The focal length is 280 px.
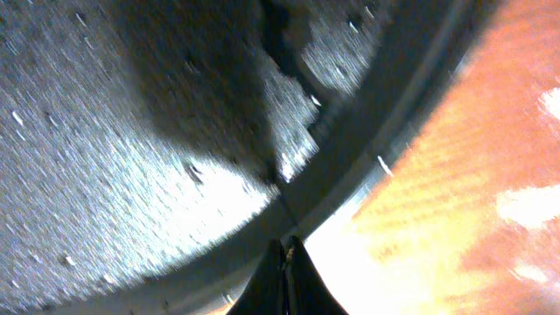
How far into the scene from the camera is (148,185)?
0.103 m

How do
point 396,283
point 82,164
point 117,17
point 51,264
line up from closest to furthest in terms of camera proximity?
point 117,17, point 82,164, point 51,264, point 396,283

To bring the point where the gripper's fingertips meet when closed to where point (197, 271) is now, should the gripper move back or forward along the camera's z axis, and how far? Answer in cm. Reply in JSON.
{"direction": "forward", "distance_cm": 3.1}

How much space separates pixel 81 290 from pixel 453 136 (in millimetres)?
169

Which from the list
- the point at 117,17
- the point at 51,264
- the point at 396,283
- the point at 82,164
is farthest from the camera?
the point at 396,283

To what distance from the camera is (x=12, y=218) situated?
103 millimetres

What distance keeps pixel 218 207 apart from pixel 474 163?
0.106 metres

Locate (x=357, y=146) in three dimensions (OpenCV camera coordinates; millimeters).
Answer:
(30, -4, 106)

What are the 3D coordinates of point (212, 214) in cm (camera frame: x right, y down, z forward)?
(-2.6, 2.3, 11.3)

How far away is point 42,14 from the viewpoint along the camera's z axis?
0.236 ft

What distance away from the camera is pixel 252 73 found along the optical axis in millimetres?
87

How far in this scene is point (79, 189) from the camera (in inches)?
3.94

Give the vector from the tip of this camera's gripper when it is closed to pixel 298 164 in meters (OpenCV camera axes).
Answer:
(0.008, -0.032, 0.012)

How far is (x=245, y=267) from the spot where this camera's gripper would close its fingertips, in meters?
0.035

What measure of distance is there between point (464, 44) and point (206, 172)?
0.096m

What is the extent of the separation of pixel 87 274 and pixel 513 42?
18.3cm

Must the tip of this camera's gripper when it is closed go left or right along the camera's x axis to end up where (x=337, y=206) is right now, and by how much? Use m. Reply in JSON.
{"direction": "right", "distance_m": 0.025}

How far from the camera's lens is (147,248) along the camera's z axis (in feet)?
0.385

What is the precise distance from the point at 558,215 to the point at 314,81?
0.478 feet

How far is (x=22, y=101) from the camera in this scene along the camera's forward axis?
0.082 m

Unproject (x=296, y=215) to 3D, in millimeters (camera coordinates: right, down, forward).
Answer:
(8, 25, 119)

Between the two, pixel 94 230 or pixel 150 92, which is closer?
pixel 150 92

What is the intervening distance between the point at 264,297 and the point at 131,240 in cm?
7.7

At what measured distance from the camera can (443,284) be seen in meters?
0.160

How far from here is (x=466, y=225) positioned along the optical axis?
0.136 meters

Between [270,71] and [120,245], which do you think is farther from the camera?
[120,245]
